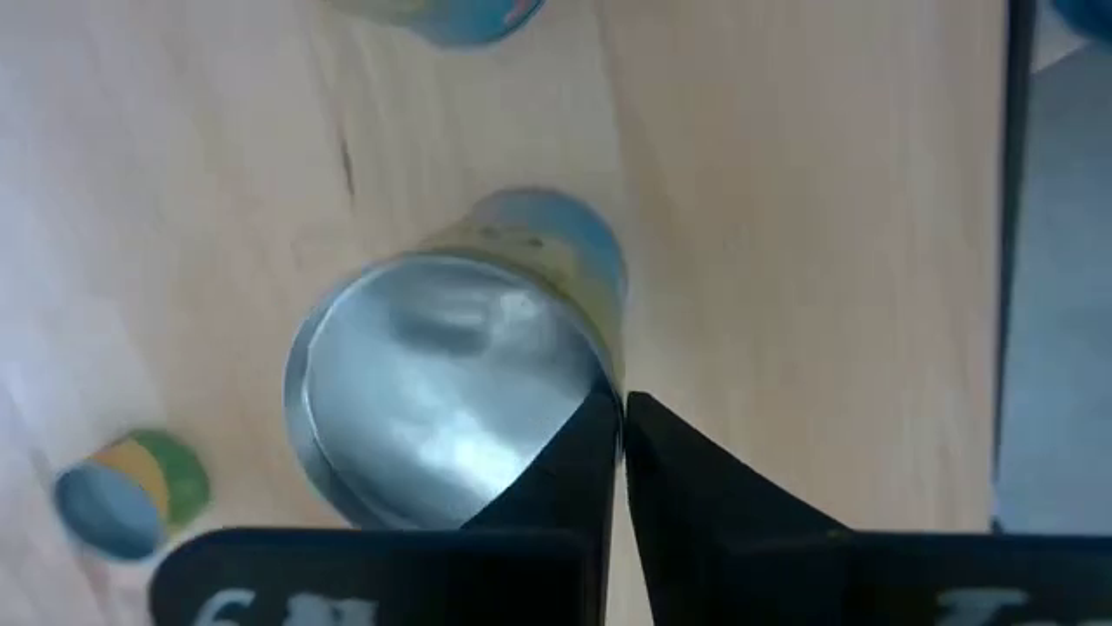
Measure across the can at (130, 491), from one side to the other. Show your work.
True size ≈ 5.8 cm
Edge pixels: (104, 447), (161, 543)
Size in the image = √((161 - 104)² + (543 - 447)²) = 112 px
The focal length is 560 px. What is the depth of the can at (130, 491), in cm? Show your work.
Depth = focal length × true size / size in the image = 560 × 5.8 / 112 = 29.0 cm
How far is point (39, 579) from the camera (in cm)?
36.7
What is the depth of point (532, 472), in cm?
7.1
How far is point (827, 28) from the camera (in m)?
0.16
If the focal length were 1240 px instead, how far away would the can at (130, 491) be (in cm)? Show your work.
Depth = focal length × true size / size in the image = 1240 × 5.8 / 112 = 64.2 cm
